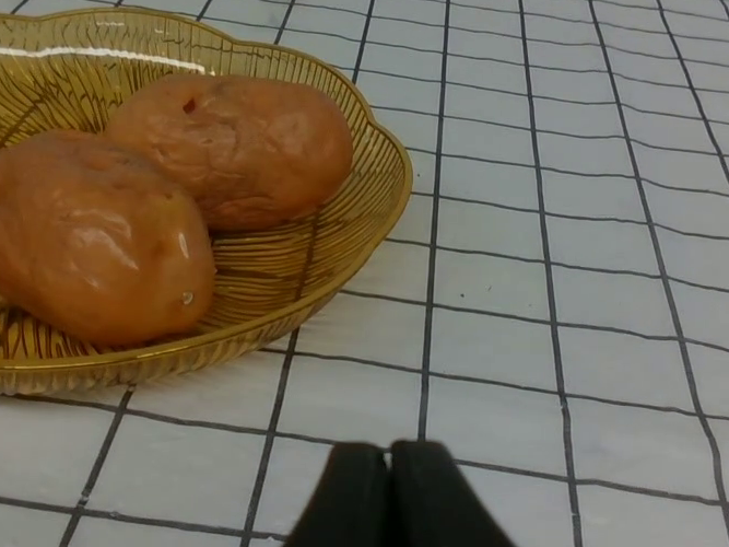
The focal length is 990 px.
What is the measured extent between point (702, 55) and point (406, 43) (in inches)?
7.50

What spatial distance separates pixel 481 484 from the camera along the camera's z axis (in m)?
0.311

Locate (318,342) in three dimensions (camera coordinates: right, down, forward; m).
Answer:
(-0.017, 0.025, 0.356)

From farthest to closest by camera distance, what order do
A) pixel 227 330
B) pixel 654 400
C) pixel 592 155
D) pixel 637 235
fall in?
pixel 592 155 → pixel 637 235 → pixel 654 400 → pixel 227 330

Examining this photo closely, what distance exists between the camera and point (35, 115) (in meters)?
0.446

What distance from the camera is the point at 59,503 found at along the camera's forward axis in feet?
0.935

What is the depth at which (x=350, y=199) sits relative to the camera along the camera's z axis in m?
0.400

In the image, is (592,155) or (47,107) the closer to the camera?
(47,107)

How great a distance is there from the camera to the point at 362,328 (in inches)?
14.36

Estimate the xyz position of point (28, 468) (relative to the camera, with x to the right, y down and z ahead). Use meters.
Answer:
(-0.099, 0.058, 0.294)

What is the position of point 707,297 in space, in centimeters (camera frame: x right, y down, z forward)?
(14.1, 1.0, 41.0)

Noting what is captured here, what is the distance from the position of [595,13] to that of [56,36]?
363 mm

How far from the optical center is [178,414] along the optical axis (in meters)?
0.319

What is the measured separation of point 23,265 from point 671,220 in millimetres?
289

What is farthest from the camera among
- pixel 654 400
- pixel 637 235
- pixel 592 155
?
pixel 592 155

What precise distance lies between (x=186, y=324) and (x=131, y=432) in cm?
3.8

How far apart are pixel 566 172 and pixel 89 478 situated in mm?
280

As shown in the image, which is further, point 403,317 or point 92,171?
point 403,317

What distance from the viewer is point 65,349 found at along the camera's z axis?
1.083 ft

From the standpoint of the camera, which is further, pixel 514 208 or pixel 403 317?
pixel 514 208

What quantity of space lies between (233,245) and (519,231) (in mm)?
127

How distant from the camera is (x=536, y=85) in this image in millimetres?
555

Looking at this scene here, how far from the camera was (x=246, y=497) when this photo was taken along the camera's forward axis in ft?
0.969
